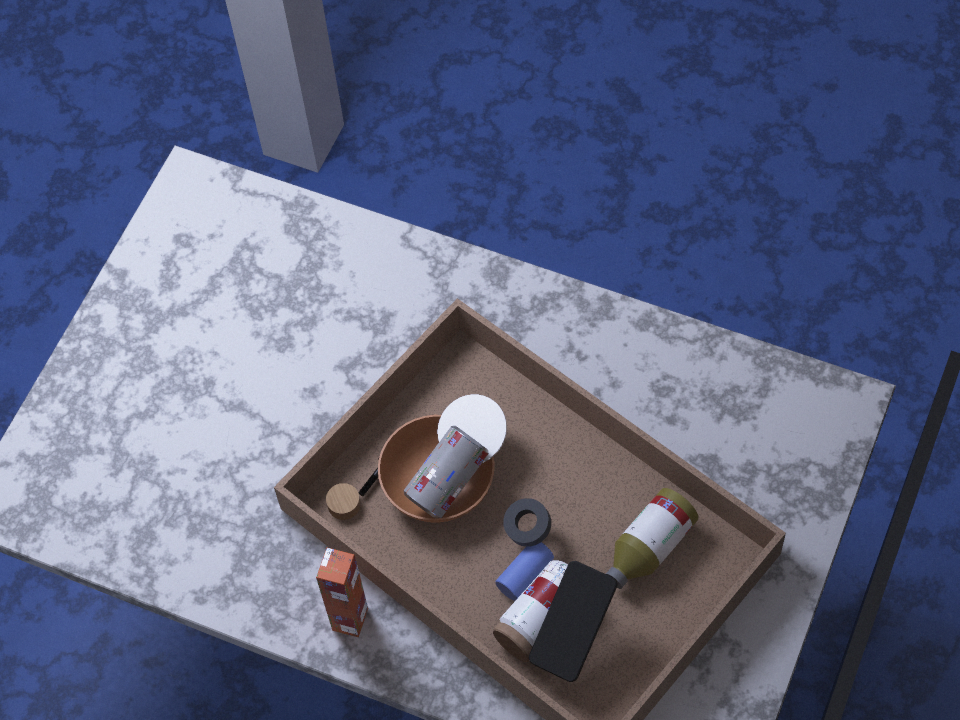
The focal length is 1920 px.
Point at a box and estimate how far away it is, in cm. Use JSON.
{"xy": [342, 592], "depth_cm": 254.6}
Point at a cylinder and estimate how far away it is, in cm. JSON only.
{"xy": [524, 570], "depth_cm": 268.3}
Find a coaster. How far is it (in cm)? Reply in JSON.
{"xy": [476, 421], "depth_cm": 276.4}
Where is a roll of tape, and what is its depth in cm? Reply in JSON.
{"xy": [518, 513], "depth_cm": 270.6}
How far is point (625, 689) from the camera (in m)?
2.634
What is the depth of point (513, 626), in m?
2.615
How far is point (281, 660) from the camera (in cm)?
269.5
